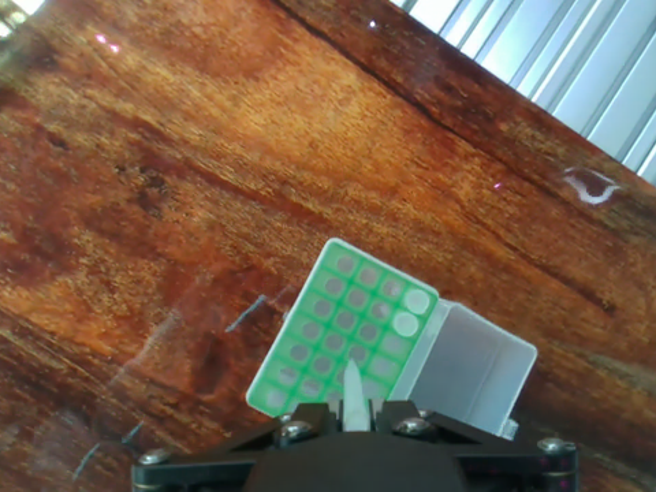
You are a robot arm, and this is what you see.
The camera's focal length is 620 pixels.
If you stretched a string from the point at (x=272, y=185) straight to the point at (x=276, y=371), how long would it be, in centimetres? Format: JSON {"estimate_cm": 19.4}
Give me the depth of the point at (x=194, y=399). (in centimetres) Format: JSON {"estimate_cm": 54.3}
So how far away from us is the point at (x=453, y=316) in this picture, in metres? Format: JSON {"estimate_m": 0.437}
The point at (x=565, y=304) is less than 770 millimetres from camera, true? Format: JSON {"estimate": true}
